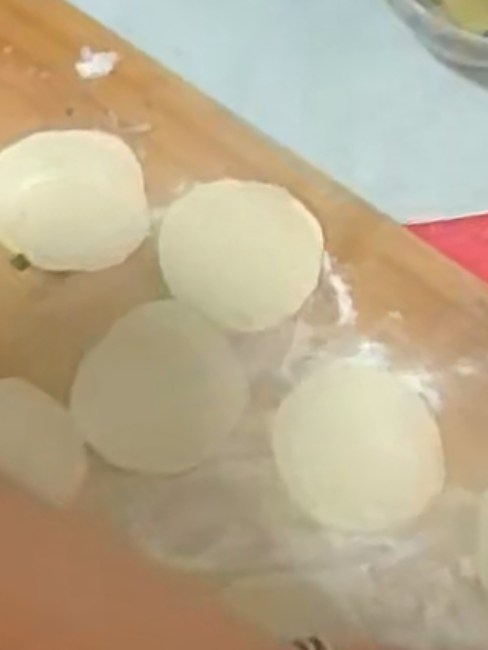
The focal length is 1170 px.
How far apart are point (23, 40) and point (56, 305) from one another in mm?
134

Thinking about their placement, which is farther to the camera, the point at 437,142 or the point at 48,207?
the point at 437,142

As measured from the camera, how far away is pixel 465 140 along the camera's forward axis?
588mm

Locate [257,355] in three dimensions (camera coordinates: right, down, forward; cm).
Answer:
(0.6, 1.2, 49.2)

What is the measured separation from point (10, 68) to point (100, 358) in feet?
0.486

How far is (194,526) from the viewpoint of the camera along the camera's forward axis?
471 millimetres

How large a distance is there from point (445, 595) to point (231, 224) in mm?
172

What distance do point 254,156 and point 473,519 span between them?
0.589 ft

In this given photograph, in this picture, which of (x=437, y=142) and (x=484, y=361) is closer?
(x=484, y=361)

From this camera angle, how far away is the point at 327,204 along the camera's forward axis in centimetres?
51.5

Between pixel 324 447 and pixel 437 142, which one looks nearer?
pixel 324 447

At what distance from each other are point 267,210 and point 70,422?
12.4cm

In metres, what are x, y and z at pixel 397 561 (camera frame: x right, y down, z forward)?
(0.059, 0.090, 0.470)

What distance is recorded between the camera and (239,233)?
0.507 meters

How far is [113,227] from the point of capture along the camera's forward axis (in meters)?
0.505

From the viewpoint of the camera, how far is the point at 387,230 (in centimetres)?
50.7

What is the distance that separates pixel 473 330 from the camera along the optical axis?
49.9cm

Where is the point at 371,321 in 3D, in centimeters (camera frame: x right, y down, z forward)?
(5.4, -0.2, 49.8)

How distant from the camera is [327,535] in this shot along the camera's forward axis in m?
0.472

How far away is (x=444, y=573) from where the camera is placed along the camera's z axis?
47.0 centimetres

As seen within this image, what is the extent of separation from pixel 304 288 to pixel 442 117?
144 mm
